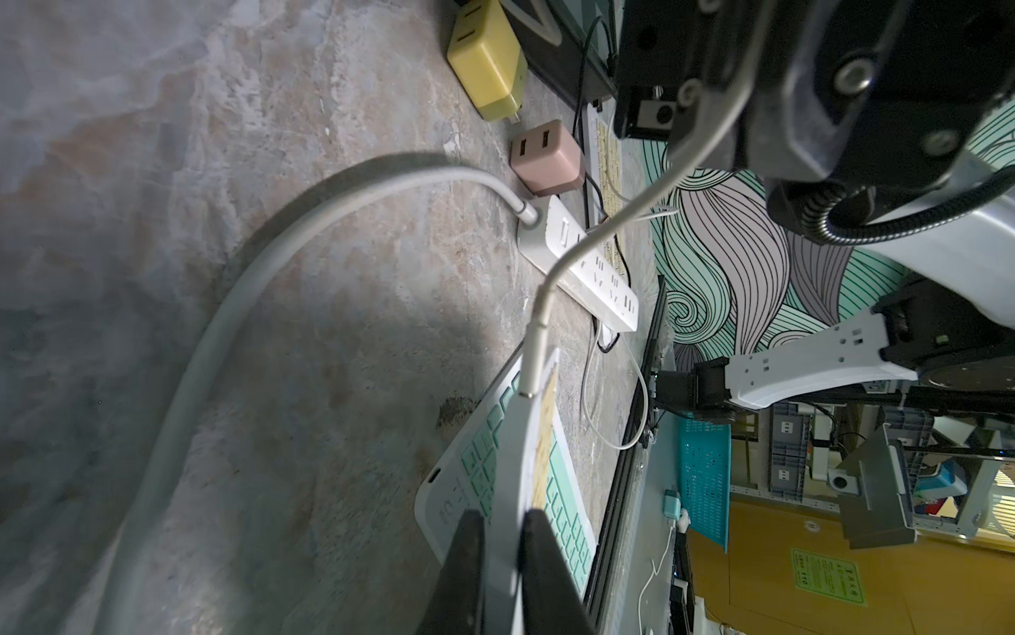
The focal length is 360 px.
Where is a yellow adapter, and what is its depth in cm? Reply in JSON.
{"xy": [484, 49], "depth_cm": 18.8}
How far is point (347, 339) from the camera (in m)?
0.14
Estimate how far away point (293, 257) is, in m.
0.13
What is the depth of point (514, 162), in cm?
25.1
